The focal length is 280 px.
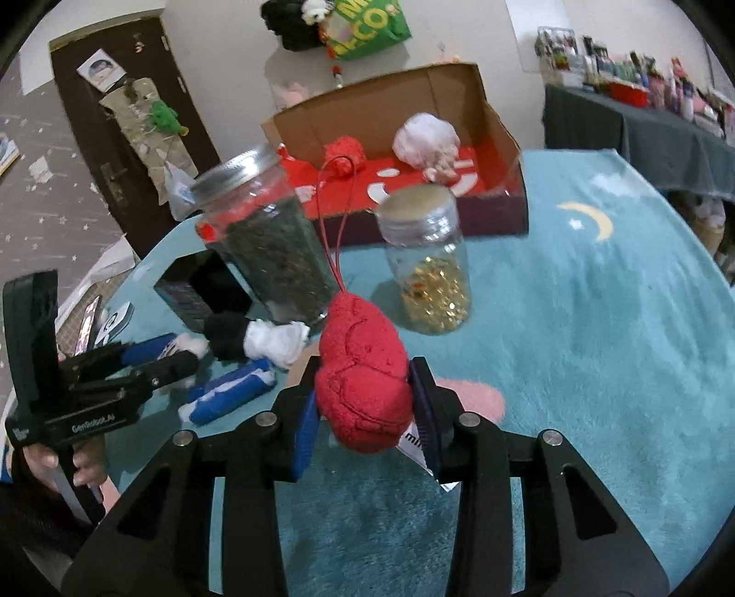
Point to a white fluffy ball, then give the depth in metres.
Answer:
[425, 138], 0.318 metres

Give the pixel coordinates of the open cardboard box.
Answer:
[501, 129]

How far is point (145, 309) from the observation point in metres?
0.333

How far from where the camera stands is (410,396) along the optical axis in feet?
0.329

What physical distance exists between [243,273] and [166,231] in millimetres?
1435

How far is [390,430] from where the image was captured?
0.304 feet

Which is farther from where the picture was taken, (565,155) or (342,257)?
(565,155)

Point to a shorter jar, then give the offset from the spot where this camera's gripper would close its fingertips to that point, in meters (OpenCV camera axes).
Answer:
[427, 262], offset (0.029, -0.051, 0.005)

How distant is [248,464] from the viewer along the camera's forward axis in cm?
5.6

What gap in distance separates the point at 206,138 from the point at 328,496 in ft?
6.243

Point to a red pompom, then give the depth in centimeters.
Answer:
(345, 152), 38.4 centimeters

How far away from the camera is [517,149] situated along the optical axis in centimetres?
16.0

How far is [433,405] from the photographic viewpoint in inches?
3.21

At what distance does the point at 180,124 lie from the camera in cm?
116.7

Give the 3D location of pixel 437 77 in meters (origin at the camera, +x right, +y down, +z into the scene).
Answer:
(0.105, -0.312, 0.314)

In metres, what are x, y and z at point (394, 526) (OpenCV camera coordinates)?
(0.013, 0.103, 0.093)

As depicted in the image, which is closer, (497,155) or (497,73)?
(497,155)

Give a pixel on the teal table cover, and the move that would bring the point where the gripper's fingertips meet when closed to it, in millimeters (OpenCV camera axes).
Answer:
(597, 345), offset (131, -7, -11)

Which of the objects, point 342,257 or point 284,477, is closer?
point 284,477

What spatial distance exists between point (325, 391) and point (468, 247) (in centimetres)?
16.8

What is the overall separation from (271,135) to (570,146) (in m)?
0.980

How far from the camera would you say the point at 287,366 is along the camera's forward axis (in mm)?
171

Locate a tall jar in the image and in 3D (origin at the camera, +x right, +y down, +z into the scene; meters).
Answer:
[271,239], at (-0.052, -0.030, 0.149)
